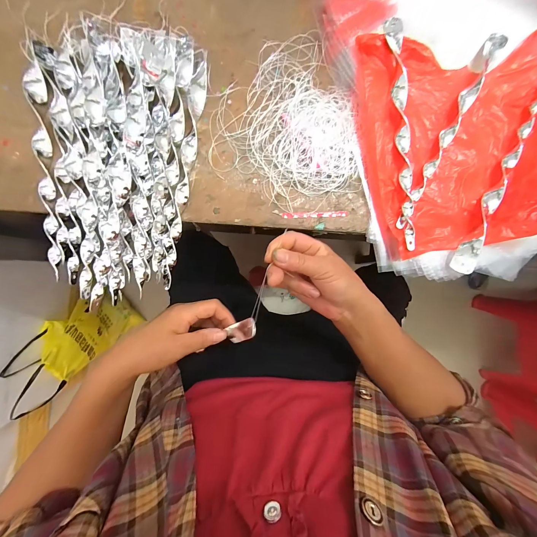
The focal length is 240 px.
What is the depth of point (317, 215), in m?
0.312
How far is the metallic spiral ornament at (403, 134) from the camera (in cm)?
30.6
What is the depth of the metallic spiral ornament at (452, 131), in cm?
31.0
